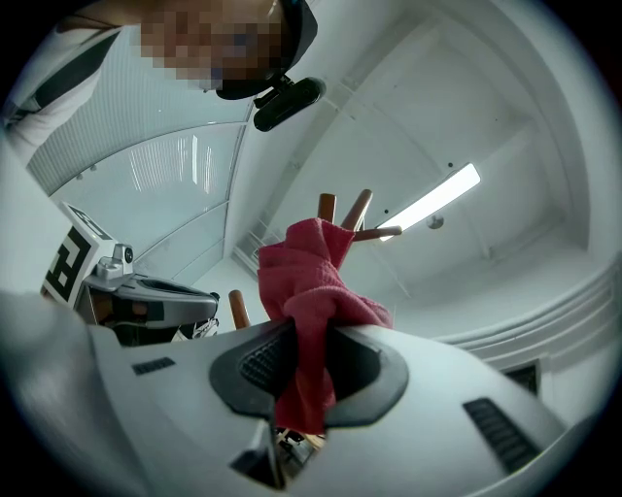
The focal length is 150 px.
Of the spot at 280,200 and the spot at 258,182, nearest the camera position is the spot at 258,182.
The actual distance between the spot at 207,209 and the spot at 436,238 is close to 310 cm.
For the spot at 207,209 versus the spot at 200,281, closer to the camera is the spot at 207,209.
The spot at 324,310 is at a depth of 9 cm.
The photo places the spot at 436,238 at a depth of 160 cm.
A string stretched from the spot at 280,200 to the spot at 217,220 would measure 114 cm.
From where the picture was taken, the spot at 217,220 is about 207 cm away.
